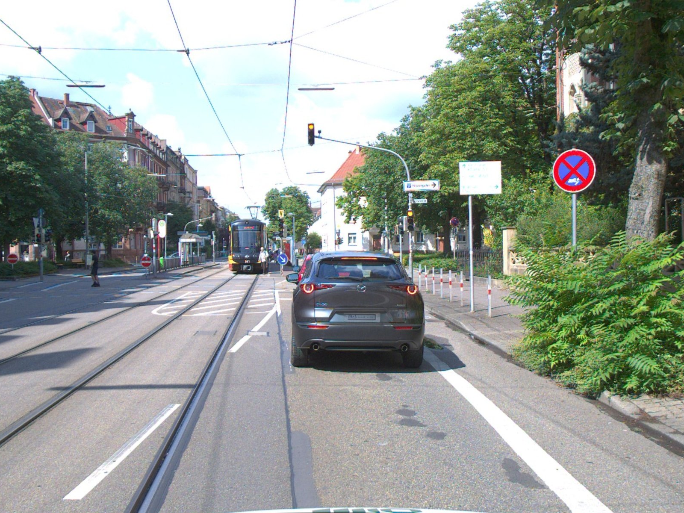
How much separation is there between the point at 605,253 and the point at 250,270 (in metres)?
37.9

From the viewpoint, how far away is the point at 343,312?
27.9 feet

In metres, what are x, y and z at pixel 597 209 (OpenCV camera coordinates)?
(6.03, -1.05, 16.37)

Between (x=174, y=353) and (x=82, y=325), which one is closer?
(x=174, y=353)

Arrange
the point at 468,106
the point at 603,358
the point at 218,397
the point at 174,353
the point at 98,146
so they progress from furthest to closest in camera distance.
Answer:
the point at 98,146, the point at 468,106, the point at 174,353, the point at 603,358, the point at 218,397

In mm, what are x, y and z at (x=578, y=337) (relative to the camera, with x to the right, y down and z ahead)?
(2952, 970, 8690)

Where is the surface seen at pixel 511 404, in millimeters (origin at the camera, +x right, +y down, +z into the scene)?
(1769, 1468, 7238)

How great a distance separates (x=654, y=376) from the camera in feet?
24.2

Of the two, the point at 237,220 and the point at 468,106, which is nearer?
the point at 468,106

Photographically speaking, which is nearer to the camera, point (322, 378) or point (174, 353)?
point (322, 378)

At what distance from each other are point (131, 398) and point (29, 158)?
48.2 m

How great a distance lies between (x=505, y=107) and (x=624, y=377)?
99.8 feet

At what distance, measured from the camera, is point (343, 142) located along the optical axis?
93.9 ft

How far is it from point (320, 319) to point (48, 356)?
4507mm

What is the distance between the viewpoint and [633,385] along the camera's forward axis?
7.33m

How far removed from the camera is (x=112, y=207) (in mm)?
68288

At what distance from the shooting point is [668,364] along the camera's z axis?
753 centimetres

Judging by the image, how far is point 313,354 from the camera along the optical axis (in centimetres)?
928

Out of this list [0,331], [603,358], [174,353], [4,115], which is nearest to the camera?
[603,358]

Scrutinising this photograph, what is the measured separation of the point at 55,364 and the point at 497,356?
6577 mm

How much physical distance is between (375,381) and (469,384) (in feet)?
3.72

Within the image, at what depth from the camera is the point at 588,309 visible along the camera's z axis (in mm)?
8556

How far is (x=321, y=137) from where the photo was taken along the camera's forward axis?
28.6m
